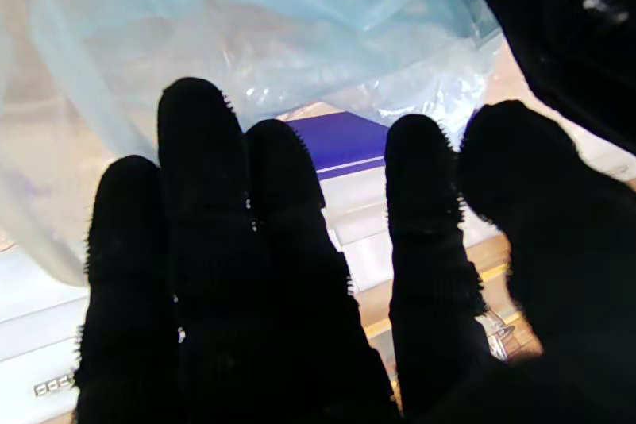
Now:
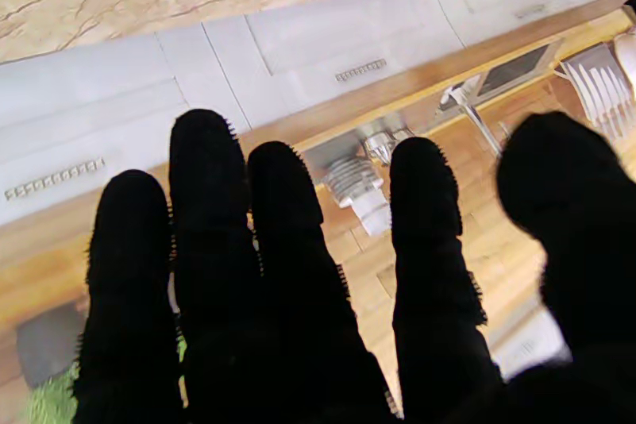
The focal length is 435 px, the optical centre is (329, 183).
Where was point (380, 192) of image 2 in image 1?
hidden
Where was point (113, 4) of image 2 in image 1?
hidden
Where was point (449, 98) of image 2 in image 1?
hidden
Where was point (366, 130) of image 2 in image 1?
hidden
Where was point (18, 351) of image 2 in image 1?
out of view
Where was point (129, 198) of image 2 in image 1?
on the gripper
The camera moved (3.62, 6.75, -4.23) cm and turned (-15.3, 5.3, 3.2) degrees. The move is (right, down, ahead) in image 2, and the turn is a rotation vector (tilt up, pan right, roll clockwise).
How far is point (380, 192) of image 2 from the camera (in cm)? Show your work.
Same point in image 1: hidden, so can't triangulate
Depth ≈ 48.3 cm
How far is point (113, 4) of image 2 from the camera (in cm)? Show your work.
Same point in image 1: hidden, so can't triangulate
Depth ≈ 33.3 cm
